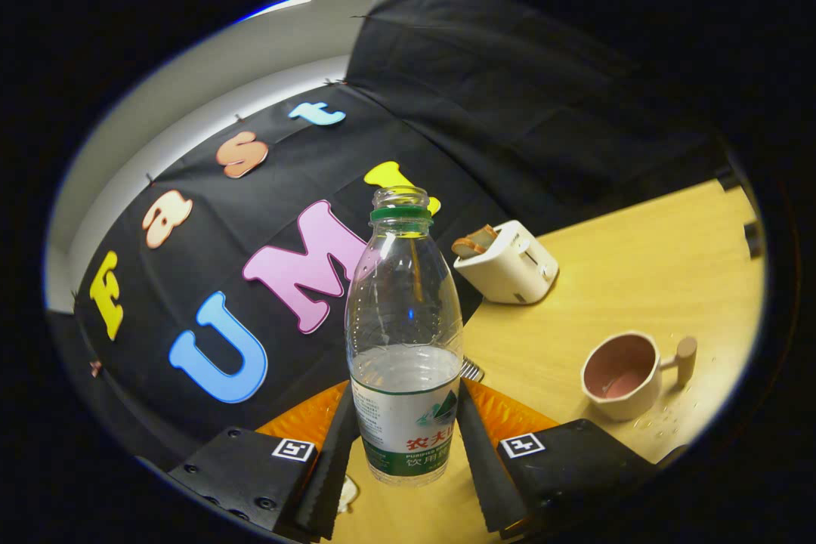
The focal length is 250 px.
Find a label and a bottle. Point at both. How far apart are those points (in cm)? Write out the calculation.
Label: pixel (409, 434), depth ≈ 9.8 cm
Bottle: pixel (403, 341), depth ≈ 10.1 cm
Offset in the image plane ≈ 5.6 cm
Depth offset = 10.1 - 9.8 = 0.3 cm
Distance = √(offset in the image plane² + depth offset²) = √(5.6² + 0.3²) = 5.6 cm
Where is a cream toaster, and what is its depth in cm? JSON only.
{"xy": [511, 264], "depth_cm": 45.6}
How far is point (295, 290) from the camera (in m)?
0.609
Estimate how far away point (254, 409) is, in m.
0.496
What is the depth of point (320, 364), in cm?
58.7
